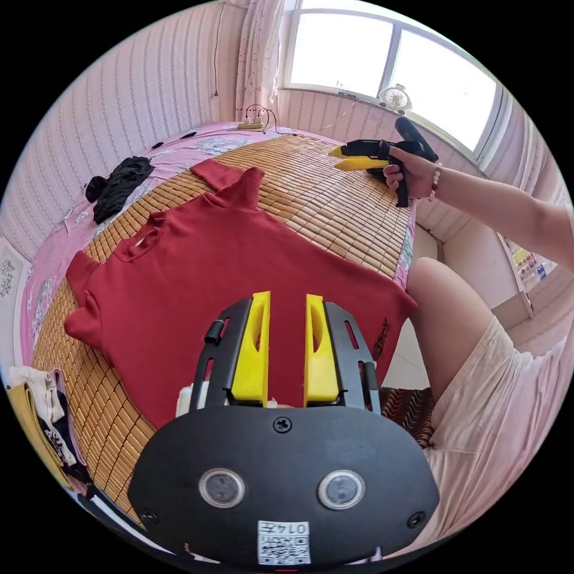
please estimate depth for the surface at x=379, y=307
Around 0.276 m.

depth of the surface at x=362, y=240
0.364 m or so.

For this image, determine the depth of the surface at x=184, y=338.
Around 0.224 m.

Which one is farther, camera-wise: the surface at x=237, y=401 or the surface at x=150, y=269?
That's the surface at x=150, y=269.

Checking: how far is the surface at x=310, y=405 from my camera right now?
Maybe 0.061 m.

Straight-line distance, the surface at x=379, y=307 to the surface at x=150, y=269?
0.447 m

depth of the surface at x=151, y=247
0.295 m, roughly.

